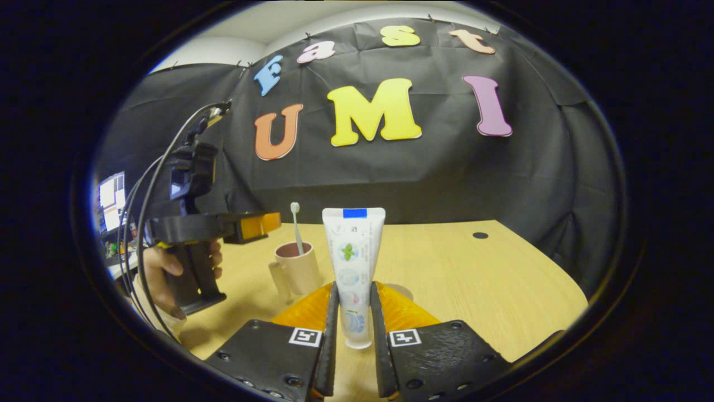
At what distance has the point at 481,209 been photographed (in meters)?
0.557

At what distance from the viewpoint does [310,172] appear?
718 mm

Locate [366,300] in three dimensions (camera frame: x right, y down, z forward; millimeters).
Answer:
(5, 82, 121)

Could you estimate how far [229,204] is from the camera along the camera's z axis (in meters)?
0.908

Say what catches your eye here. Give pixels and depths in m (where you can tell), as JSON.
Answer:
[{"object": "toothpaste", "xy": [353, 262], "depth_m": 0.116}, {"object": "desktop", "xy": [473, 280], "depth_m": 0.282}, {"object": "cup", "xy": [297, 269], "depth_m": 0.283}, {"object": "toothbrush", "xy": [297, 224]}]

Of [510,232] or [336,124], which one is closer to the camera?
[510,232]

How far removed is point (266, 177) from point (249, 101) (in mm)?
609

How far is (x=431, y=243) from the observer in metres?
0.484

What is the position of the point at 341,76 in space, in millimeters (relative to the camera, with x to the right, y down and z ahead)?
(-82, -672, 603)

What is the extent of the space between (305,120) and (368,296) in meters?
0.811

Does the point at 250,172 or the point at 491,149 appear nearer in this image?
the point at 491,149

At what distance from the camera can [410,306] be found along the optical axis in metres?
0.095

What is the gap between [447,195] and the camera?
0.585 meters

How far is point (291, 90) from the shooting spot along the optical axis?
690 mm

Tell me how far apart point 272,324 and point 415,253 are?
1.410ft

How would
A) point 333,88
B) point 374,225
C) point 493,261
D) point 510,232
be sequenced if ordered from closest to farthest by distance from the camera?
point 374,225 < point 493,261 < point 510,232 < point 333,88

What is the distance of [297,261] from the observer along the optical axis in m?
0.281

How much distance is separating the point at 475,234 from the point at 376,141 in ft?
1.663
